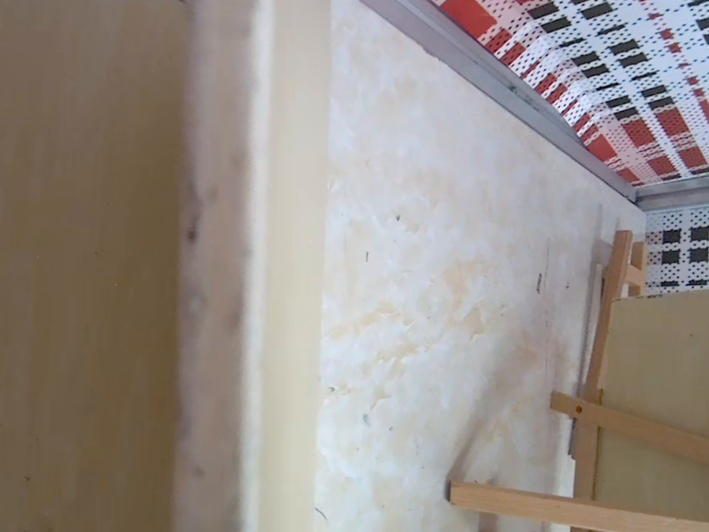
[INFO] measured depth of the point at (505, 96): 60.8 centimetres
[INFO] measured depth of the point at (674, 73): 67.2 centimetres
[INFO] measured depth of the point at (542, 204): 63.8 centimetres
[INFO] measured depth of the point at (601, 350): 70.6 centimetres
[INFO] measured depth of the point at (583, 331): 72.7 centimetres
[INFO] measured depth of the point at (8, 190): 19.6 centimetres
